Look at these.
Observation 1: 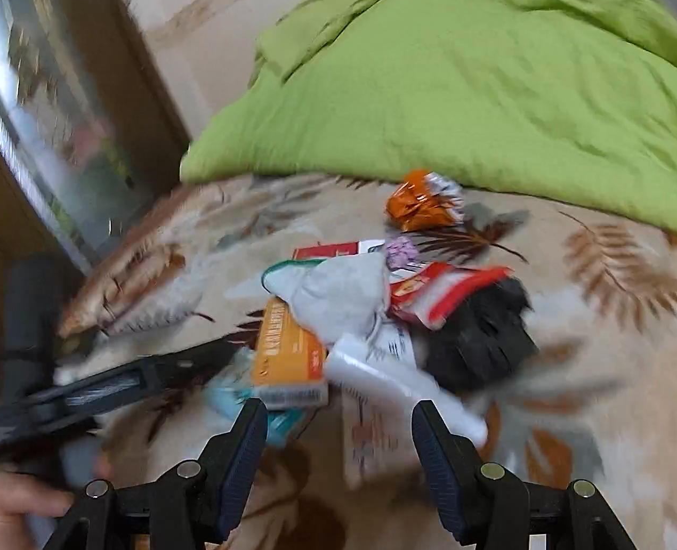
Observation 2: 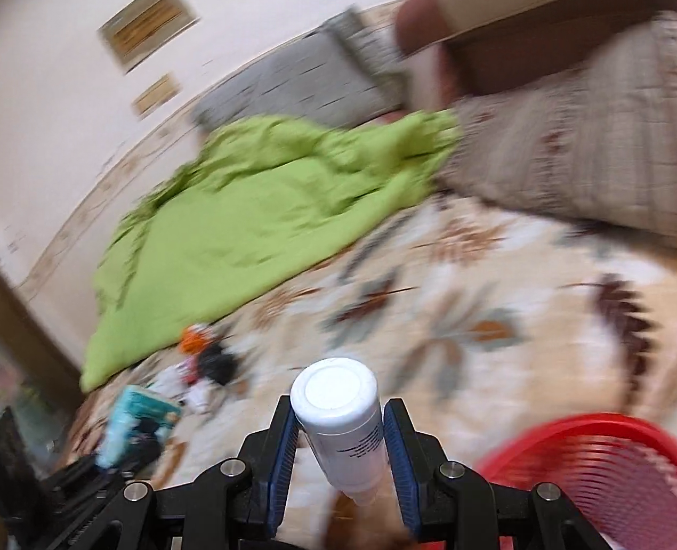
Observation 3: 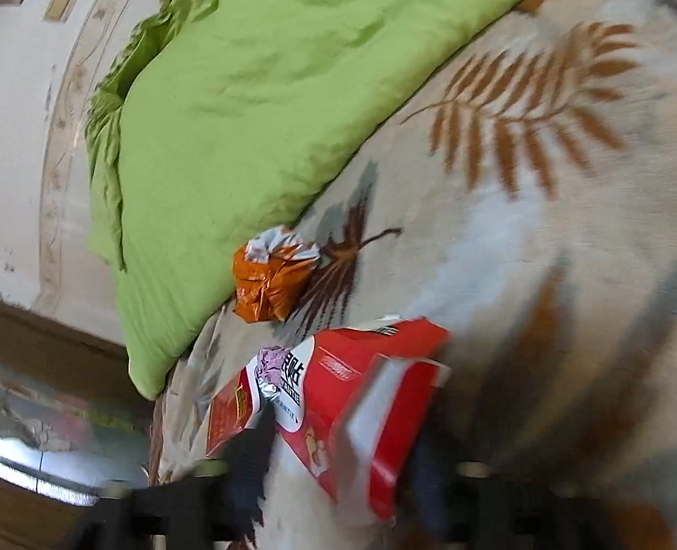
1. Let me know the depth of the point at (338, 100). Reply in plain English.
Maybe 253 mm.
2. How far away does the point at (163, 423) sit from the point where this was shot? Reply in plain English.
508 mm from the camera.
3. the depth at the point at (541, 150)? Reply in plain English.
The camera is 115 mm from the point at (541, 150).
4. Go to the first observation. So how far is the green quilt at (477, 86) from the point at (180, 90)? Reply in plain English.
Around 1027 mm.
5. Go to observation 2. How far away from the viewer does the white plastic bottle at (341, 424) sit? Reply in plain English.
Close to 104 mm.
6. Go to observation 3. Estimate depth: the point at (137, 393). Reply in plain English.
It's 910 mm away.
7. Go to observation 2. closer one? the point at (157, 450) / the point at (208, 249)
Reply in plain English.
The point at (157, 450) is nearer.
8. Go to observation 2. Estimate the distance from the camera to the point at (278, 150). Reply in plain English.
I'd estimate 836 mm.
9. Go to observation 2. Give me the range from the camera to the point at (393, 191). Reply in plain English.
I'd say 689 mm.
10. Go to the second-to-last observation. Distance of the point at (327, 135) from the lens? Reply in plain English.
It's 775 mm away.
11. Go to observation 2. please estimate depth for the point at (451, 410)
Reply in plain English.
I'd estimate 255 mm.
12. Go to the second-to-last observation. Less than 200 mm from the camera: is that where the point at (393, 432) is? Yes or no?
yes
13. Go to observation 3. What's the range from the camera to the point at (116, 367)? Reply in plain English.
910 mm or so.
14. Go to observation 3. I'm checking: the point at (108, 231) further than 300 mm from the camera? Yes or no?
yes
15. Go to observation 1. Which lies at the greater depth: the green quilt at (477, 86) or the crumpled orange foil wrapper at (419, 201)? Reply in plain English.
It's the green quilt.
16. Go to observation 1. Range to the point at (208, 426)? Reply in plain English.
Looks like 210 mm.
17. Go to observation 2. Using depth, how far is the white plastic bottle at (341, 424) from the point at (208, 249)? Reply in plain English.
Around 782 mm.
